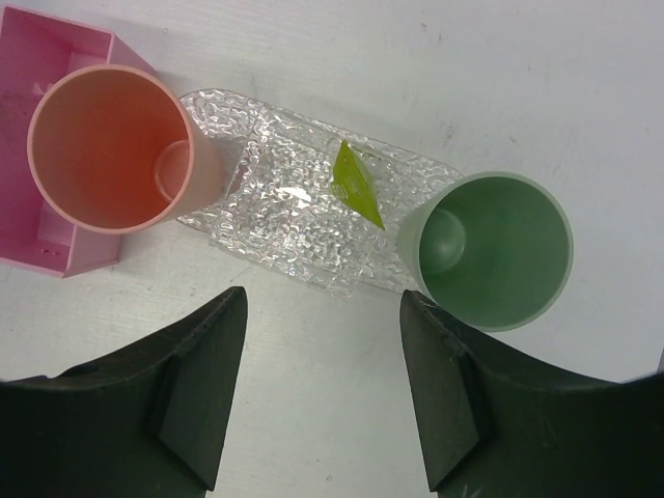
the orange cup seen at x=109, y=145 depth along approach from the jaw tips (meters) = 0.140
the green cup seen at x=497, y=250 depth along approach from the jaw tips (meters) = 0.103
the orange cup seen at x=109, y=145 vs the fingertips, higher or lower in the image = higher
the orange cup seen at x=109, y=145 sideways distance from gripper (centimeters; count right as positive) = -14.1
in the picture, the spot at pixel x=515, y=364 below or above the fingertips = below
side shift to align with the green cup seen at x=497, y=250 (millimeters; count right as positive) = 122
